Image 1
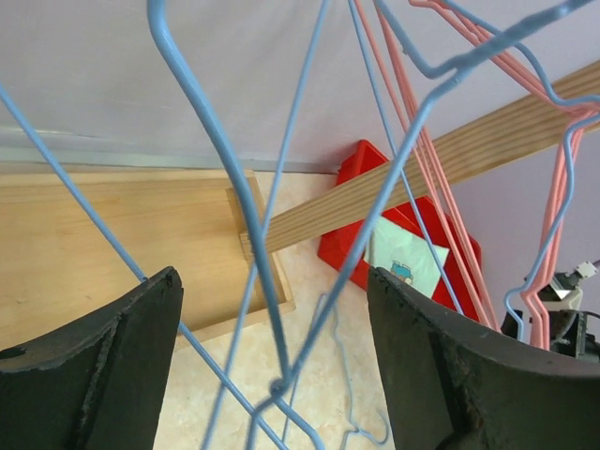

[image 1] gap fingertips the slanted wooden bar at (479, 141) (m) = 0.30
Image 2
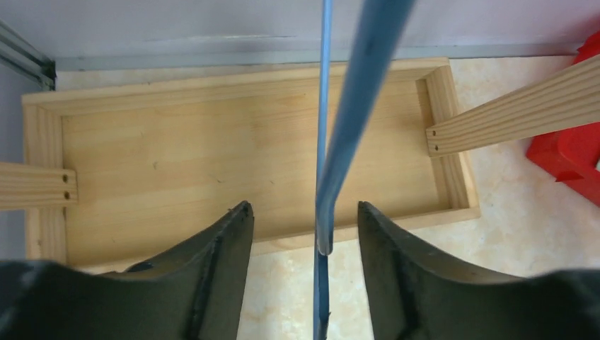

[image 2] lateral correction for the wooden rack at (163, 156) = left
